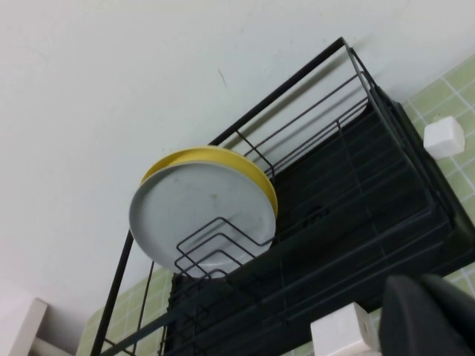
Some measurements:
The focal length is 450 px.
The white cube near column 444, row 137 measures 45 mm across.
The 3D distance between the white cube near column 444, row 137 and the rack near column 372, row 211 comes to 115 mm.
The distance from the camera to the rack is 525 mm.
